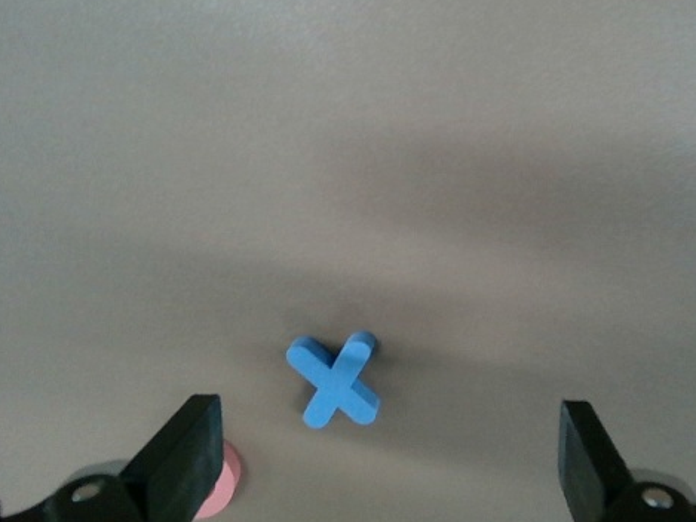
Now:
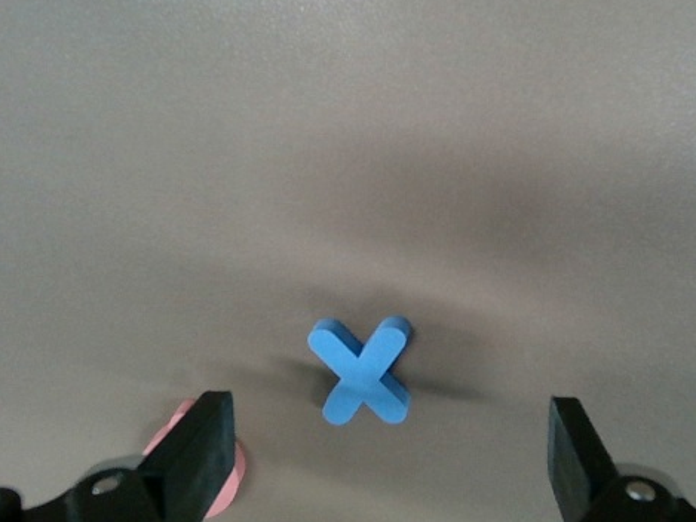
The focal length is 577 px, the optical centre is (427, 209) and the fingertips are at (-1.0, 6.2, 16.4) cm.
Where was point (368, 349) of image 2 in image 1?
[339, 361]
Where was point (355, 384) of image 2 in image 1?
[330, 392]
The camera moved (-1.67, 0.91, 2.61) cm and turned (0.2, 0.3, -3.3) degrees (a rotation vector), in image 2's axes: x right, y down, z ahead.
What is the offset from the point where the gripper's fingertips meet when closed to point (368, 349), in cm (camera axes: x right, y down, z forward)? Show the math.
In image 1: (339, 361)
Lens distortion: small
With the camera's turn undone = (339, 361) rotated by (-0.2, -0.3, 3.3) degrees = (327, 358)
Shift in x = 327 − 368 = -41 px
Pixels from centre = 327 − 427 = -100 px
Depth = (focal length × move right − pixels from centre × move ahead) / shift = (577 × (-1.67) − (-100) × 2.61) / (-41) = (-963.59 − (-261)) / (-41) = -702.59 / (-41) = 17.1 cm
Right of the camera = (x − centre x) × depth / focal length = (368 − 427) × 17.1 / 577 = -1.7 cm
Down from the camera = (y − centre y) × depth / focal length = (349 − 209) × 17.1 / 577 = 4.1 cm
From the fingertips = (right, down, depth) − fingertips = (-1.7, 4.1, 17.1) − (-1.0, 6.2, 16.4) = (-0.7, -2.1, 0.7) cm
Is that point where the fingertips would close? no
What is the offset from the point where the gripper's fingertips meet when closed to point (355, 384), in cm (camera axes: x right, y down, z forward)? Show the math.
In image 1: (330, 392)
Lens distortion: small
With the camera's turn undone = (330, 392) rotated by (-0.2, -0.3, 3.3) degrees = (316, 388)
Shift in x = 316 − 355 = -39 px
Pixels from centre = 316 − 427 = -111 px
Depth = (focal length × move right − pixels from centre × move ahead) / shift = (577 × (-1.67) − (-111) × 2.61) / (-39) = (-963.59 − (-289.71)) / (-39) = -673.88 / (-39) = 17.3 cm
Right of the camera = (x − centre x) × depth / focal length = (355 − 427) × 17.3 / 577 = -2.2 cm
Down from the camera = (y − centre y) × depth / focal length = (384 − 209) × 17.3 / 577 = 5.2 cm
From the fingertips = (right, down, depth) − fingertips = (-2.2, 5.2, 17.3) − (-1.0, 6.2, 16.4) = (-1.2, -1.0, 0.9) cm
Is that point where the fingertips would close? maybe
